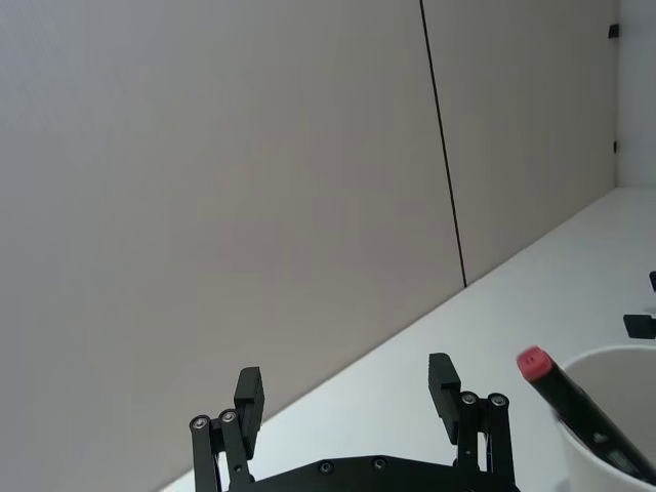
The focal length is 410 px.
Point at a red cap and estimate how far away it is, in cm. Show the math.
Position in the image: (534, 361)
Edges: (521, 371), (547, 354)
Span in the image = sqrt((547 - 521)**2 + (371 - 354)**2) = 31 px
Physical span ~ 1.4 cm
Distance from the camera = focal length * physical span / span in the image = 410 * 1.4 / 31 = 18.5 cm
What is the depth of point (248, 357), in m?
0.373
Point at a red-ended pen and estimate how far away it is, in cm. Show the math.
Position in the image: (575, 407)
Edges: (573, 432), (599, 409)
Span in the image = sqrt((599 - 573)**2 + (432 - 409)**2) = 35 px
Physical span ~ 1.6 cm
Distance from the camera = focal length * physical span / span in the image = 410 * 1.6 / 35 = 18.7 cm
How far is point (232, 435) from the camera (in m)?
0.161
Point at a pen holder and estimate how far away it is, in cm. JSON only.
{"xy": [616, 374], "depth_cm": 21.7}
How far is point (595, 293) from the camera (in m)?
0.463
